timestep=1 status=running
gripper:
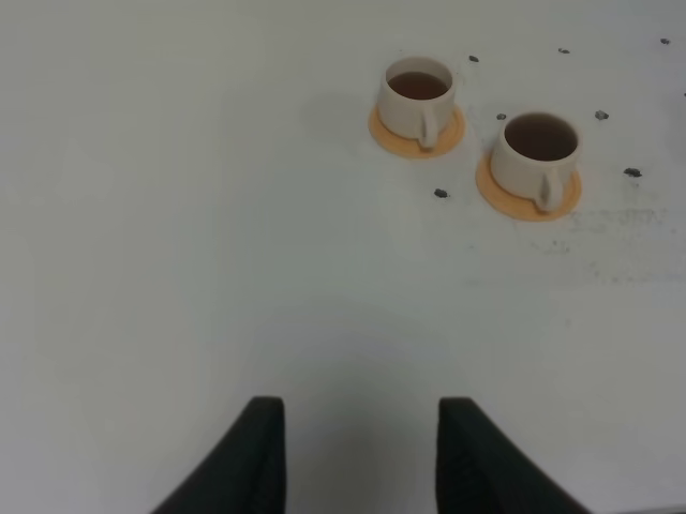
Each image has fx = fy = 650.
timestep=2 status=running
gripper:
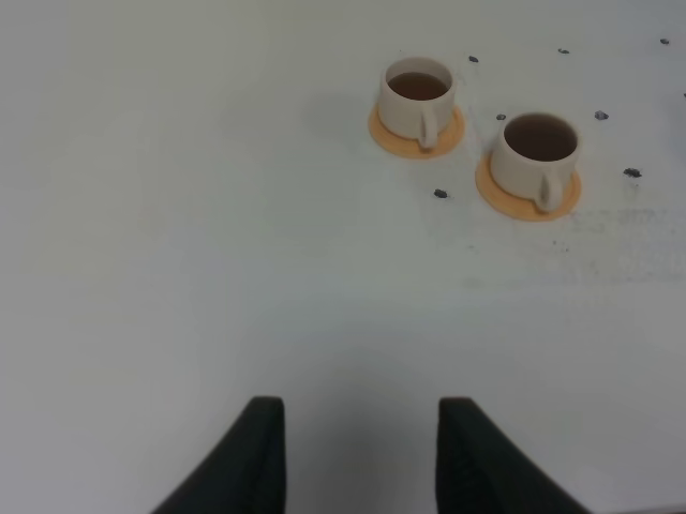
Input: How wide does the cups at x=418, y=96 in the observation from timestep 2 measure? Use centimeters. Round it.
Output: 6 cm
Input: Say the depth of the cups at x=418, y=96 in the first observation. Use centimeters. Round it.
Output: 52 cm
